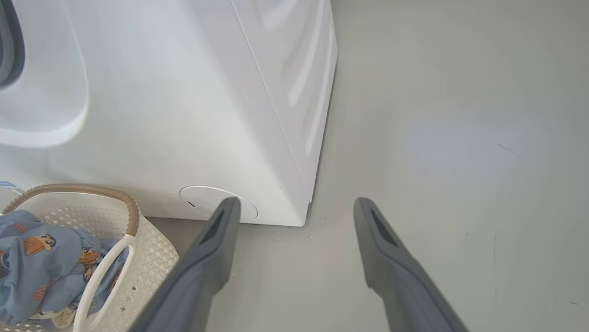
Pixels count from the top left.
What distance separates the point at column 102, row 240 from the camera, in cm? 45.3
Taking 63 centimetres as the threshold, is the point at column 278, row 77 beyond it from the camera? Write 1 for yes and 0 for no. 0
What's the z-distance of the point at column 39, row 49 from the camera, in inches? 8.8
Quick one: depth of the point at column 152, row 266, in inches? 14.0
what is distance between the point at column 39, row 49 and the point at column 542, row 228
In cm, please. 54.4
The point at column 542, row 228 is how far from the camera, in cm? 33.7
